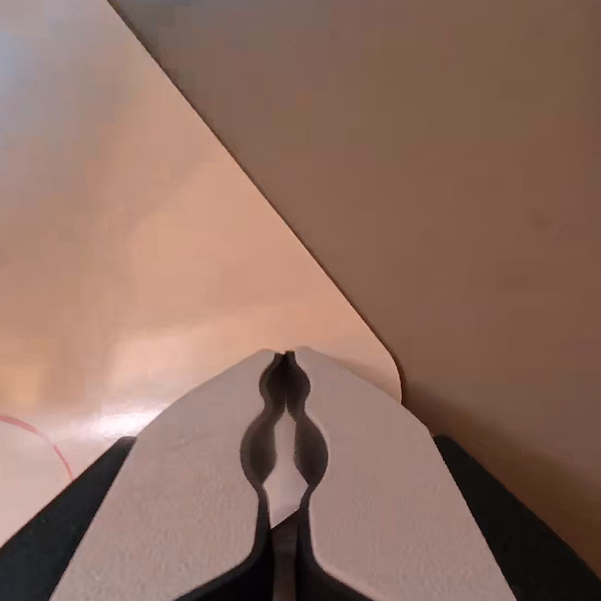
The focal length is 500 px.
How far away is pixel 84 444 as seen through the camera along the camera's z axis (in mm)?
154

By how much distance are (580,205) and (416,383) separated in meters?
0.065

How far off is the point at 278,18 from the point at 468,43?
0.202 ft

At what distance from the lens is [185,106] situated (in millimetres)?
182

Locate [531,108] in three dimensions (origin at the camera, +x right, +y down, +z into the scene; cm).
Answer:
(6.5, -5.1, 15.6)

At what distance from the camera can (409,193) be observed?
0.156m

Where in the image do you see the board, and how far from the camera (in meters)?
[15, 183], 0.190 meters

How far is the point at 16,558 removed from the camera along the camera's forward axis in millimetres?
65

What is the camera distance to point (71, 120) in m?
0.192

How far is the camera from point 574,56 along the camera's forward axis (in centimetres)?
15.8

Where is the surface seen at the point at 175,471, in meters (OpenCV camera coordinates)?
(-0.022, 0.031, 0.083)

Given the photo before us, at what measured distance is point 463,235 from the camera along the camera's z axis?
0.489 feet

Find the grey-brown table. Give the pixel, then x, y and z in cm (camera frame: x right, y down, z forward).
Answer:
(433, 119), at (3.9, -5.0, 16.2)

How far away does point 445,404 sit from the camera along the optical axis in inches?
5.34
